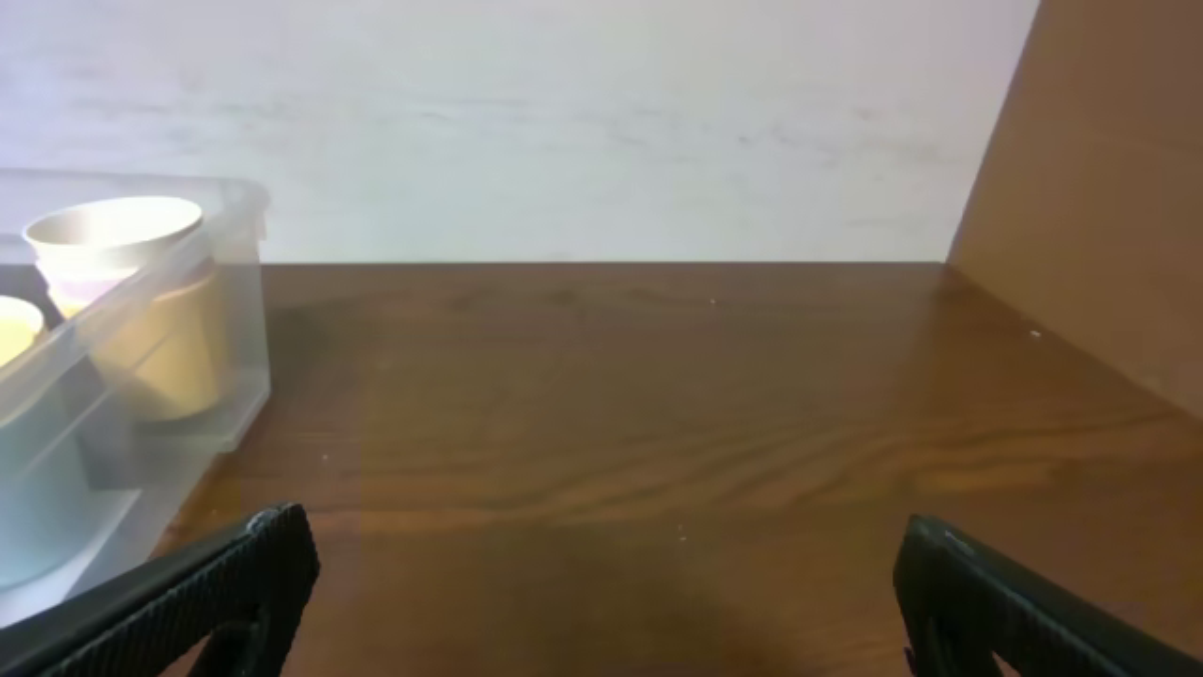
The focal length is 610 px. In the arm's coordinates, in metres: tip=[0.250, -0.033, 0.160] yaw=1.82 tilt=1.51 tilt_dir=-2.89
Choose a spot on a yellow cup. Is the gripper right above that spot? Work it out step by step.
Yellow cup: at (177, 378)
Where the gripper would land: below the image
Gap right in the image: about -0.200 m
Gap up in the image: about 0.176 m
Image right, in the arm's axes = (cos(yaw), sin(yaw)) = (cos(1.82), sin(1.82)) = (-0.247, 0.969)
Image up, in the arm's axes = (-sin(yaw), cos(yaw)) = (-0.969, -0.247)
Move = gap right * image right + gap up * image up = -0.200 * (-0.247, 0.969) + 0.176 * (-0.969, -0.247) = (-0.121, -0.237) m
Target = tip + move = (0.250, -0.033) + (-0.121, -0.237) = (0.129, -0.270) m
Length of the move = sqrt((-0.121)^2 + (-0.237)^2) = 0.266 m
Lined up (within 0.02 m)? 0.266 >= 0.02, so no
